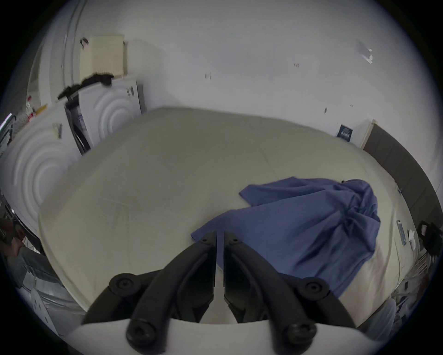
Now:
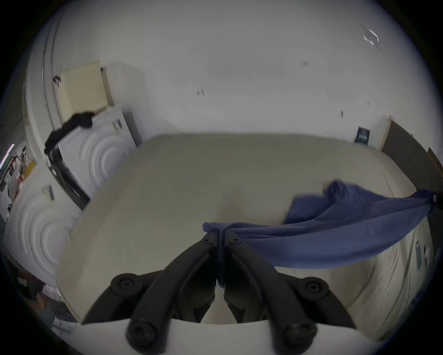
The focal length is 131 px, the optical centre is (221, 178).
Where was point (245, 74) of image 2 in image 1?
[248, 67]
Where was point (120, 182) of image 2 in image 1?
[128, 131]
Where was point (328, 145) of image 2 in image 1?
[310, 131]
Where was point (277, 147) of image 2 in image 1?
[266, 123]
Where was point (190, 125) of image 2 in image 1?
[194, 102]
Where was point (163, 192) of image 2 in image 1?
[171, 134]
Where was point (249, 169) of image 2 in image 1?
[241, 129]
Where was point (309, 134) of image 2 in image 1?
[295, 122]
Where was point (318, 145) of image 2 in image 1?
[302, 129]
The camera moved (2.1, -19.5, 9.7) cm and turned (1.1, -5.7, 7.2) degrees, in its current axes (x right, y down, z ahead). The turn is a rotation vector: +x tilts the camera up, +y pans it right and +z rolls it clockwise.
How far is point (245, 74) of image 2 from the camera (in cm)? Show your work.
In image 1: (248, 67)
Lens distortion: too large to triangulate
Depth by eye ~ 60.0 cm
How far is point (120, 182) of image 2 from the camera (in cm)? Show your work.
In image 1: (128, 131)
Lens distortion: too large to triangulate
Depth by eye ~ 49.9 cm
